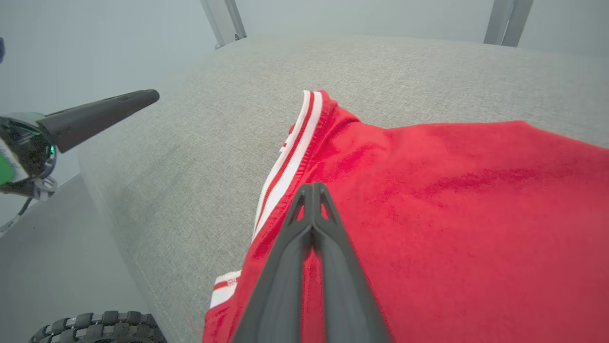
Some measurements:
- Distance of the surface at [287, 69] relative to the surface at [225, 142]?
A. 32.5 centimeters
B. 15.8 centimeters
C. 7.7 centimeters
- B
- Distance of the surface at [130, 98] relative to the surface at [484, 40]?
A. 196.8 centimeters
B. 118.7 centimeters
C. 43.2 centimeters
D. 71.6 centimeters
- D
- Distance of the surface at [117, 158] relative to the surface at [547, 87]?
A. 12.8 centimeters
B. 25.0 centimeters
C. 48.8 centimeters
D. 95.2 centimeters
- C
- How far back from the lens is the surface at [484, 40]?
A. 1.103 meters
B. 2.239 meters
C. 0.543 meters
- C
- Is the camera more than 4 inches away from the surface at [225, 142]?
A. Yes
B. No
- A
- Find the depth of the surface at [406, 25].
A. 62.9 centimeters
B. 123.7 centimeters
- A
